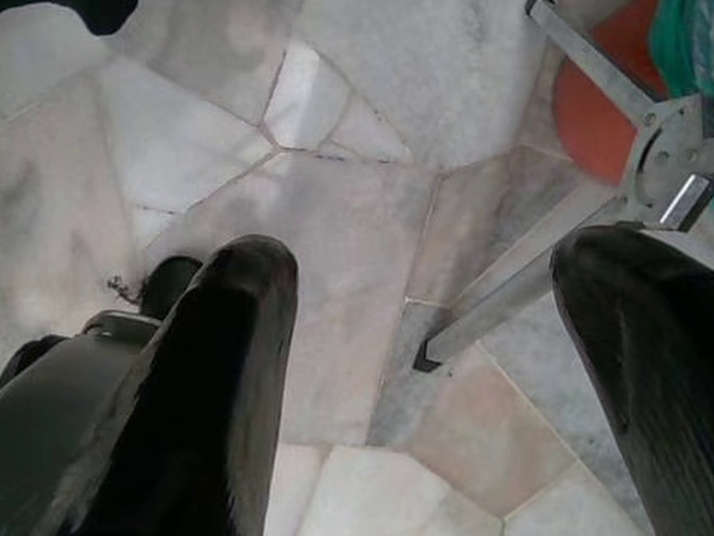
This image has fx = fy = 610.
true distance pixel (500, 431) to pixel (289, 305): 67.8 centimeters
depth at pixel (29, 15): 57.6 centimeters
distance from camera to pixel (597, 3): 67.9 centimeters
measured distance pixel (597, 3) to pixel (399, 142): 27.7 centimeters
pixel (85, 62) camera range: 58.9 centimeters
